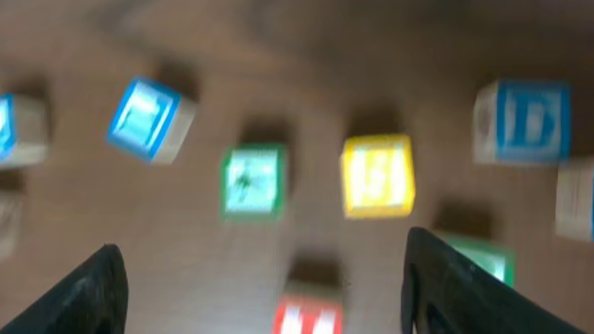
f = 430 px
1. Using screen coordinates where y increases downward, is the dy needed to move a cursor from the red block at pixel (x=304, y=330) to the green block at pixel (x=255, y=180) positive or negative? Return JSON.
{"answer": "negative"}
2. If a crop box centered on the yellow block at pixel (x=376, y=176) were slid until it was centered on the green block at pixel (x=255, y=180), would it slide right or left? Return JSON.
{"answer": "left"}
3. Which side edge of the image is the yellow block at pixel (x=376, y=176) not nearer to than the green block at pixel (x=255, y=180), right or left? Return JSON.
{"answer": "left"}
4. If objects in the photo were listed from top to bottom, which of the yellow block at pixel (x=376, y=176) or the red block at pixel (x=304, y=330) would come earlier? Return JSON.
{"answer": "the yellow block"}
